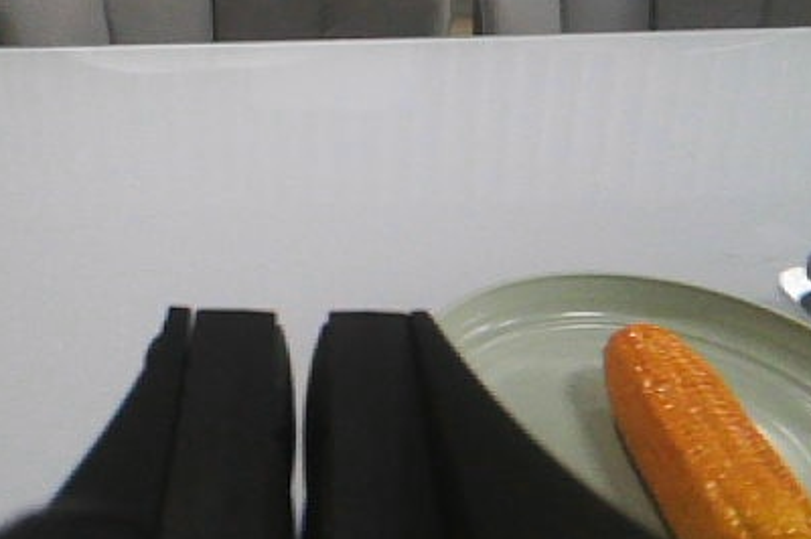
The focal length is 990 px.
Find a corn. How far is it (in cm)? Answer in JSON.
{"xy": [736, 509], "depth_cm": 31.0}
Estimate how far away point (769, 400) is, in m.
0.413
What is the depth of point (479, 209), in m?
0.593
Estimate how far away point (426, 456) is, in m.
0.087
